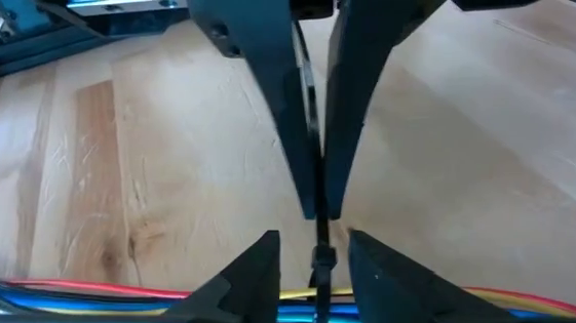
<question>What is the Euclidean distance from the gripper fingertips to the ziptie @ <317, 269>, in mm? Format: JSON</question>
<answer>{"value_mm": 9}</answer>
